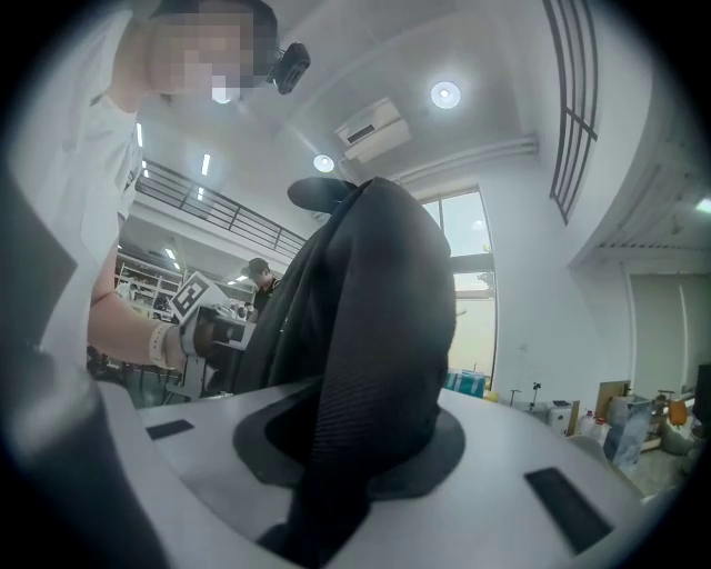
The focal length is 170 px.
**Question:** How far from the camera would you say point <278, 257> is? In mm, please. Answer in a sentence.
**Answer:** In this image, the depth of point <278, 257> is roughly 4109 millimeters.

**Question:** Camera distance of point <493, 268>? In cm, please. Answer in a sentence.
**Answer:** Seen from the camera, point <493, 268> lies at a depth of 234.6 centimeters.

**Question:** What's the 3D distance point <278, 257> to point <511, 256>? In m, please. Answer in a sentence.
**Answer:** The straight-line distance between point <278, 257> and point <511, 256> is 4.937 meters.

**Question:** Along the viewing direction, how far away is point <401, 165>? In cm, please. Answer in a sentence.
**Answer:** Point <401, 165> has a depth from the camera of 345.9 centimeters.

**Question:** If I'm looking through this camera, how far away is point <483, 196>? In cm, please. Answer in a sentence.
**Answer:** Point <483, 196> lies at roughly 253.5 centimeters from the camera.

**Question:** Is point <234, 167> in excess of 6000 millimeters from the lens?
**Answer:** no

